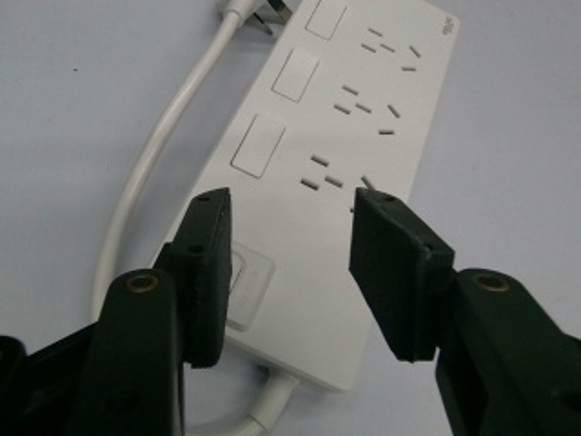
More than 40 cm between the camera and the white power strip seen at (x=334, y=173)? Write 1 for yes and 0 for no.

0

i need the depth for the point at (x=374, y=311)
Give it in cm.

About 9.5 cm from the camera.

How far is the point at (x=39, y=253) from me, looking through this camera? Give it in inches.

Its depth is about 6.0 in.

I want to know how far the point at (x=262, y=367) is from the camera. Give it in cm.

About 15.7 cm from the camera.

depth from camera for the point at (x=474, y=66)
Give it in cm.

It's about 25.0 cm away.

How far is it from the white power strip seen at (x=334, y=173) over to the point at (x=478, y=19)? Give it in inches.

Roughly 7.1 in.

